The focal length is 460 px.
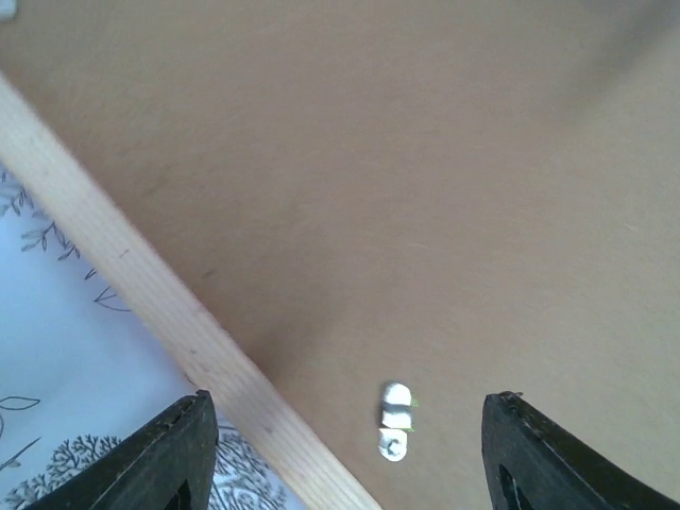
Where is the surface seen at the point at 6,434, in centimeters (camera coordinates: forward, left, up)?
(12.9, 9.5, -5.1)

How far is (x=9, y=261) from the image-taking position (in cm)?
13.6

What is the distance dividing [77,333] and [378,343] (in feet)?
0.306

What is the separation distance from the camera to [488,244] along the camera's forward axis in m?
0.170

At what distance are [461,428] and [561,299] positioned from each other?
64 mm

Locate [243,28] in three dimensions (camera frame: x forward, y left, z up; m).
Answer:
(0.161, 0.034, 0.080)

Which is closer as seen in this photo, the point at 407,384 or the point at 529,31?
the point at 407,384

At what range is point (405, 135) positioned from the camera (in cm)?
16.9

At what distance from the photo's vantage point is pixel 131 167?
0.144 meters

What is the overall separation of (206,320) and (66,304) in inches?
1.79

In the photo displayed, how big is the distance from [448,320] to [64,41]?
0.157 m

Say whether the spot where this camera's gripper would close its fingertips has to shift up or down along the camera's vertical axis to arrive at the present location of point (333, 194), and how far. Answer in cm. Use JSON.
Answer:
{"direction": "up", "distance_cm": 5.5}

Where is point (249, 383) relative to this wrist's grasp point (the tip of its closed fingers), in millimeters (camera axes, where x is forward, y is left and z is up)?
(33, 27, -2)

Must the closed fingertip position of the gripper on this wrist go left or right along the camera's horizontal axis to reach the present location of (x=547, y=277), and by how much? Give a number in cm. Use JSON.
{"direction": "right", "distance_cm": 7.7}

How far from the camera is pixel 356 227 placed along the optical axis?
0.157m

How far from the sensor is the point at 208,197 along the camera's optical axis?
0.484ft

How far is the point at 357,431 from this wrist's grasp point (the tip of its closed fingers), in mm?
55

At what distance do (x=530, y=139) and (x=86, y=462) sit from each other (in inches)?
7.59

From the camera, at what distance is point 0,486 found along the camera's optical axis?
0.127 meters

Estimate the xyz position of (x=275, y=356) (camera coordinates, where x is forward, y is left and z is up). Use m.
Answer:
(0.144, 0.020, -0.032)

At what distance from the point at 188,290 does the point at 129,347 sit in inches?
1.00

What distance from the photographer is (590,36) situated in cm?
20.6

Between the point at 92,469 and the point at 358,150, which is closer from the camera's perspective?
the point at 92,469

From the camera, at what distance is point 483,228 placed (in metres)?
0.171

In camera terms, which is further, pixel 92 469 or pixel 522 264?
pixel 522 264

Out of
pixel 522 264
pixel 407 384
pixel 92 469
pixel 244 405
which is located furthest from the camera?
pixel 522 264

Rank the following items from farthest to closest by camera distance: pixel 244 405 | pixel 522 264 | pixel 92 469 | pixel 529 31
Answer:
pixel 529 31, pixel 522 264, pixel 244 405, pixel 92 469
